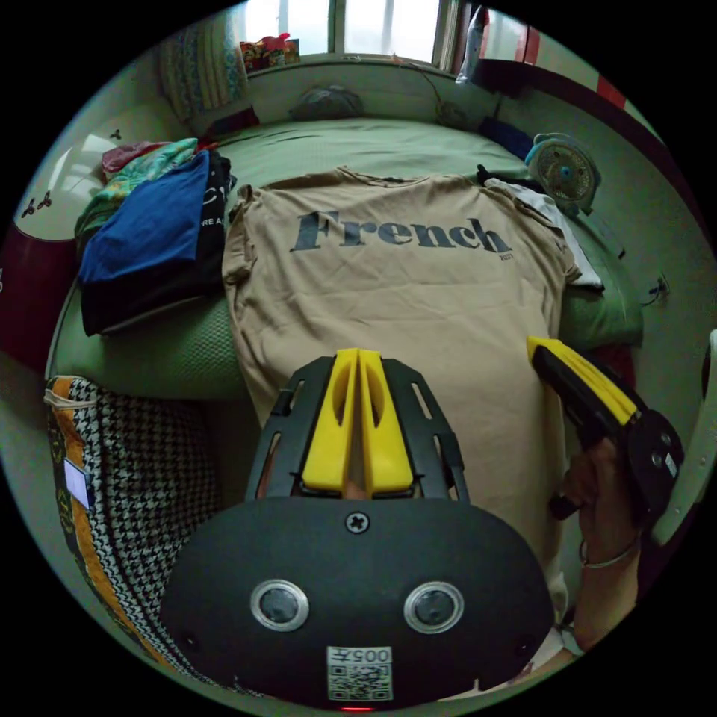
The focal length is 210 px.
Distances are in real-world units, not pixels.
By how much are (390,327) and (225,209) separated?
15.98 inches

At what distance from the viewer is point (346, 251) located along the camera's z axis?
0.268m

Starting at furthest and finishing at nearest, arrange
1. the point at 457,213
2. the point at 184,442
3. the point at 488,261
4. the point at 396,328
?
the point at 184,442 → the point at 457,213 → the point at 488,261 → the point at 396,328

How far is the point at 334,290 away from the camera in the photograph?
0.820 ft

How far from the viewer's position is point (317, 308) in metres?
0.243

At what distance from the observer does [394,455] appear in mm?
71

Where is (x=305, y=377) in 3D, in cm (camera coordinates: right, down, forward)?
(-2.8, 0.7, 10.0)

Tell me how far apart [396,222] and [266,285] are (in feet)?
0.737

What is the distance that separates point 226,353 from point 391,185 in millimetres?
406

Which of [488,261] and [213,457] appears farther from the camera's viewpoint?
[213,457]

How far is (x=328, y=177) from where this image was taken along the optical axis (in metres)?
0.316

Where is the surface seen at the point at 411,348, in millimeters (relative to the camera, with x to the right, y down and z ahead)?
(52, -16, 221)

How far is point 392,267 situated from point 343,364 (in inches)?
8.01

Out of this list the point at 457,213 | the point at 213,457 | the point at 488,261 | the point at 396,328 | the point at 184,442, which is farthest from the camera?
the point at 213,457

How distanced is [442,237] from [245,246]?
0.305 m

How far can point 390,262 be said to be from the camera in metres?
0.262

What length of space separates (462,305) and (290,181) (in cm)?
39.9

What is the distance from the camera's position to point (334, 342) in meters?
0.223

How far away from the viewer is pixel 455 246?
0.279 m

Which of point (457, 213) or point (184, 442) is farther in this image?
point (184, 442)

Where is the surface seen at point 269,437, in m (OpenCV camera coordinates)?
(-0.036, 0.029, 0.074)

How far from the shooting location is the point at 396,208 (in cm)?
30.0

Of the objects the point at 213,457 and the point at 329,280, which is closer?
the point at 329,280
